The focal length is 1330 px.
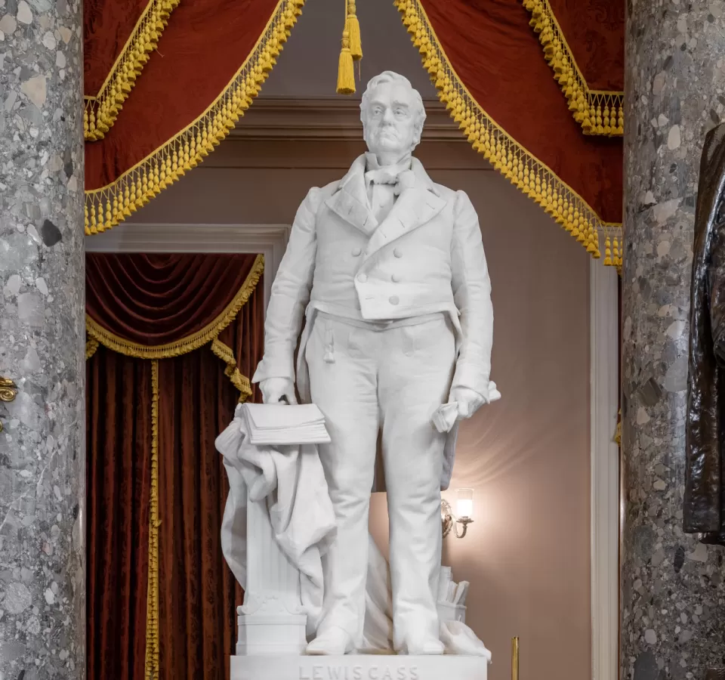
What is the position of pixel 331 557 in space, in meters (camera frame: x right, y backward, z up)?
(-0.11, -4.64, -0.76)

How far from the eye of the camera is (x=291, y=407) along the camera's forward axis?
4.60 meters

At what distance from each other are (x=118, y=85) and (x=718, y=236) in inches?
129

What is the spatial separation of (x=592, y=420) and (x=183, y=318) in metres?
2.49

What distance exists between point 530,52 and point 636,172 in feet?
3.35

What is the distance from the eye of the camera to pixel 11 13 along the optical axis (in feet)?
16.8

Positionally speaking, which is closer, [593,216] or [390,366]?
[390,366]

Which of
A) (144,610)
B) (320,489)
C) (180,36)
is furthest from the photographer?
(144,610)

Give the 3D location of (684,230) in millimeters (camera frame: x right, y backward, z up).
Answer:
(1277, -5277, 433)

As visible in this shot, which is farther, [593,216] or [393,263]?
[593,216]

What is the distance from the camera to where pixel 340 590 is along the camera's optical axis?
461cm

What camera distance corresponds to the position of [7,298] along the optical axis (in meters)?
4.97

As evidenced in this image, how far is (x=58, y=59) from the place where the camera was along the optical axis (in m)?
5.21

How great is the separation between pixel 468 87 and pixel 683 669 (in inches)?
107

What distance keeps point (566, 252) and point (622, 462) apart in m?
2.84

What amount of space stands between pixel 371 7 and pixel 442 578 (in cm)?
441

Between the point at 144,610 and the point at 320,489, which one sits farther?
the point at 144,610

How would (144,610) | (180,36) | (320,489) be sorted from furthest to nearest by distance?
(144,610)
(180,36)
(320,489)

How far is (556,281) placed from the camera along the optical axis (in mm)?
8086

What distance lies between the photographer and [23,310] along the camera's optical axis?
4.99 meters

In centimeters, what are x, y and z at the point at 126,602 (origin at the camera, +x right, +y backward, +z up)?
(-137, -770, -152)

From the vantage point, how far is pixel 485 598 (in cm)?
789

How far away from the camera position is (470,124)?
19.9 feet
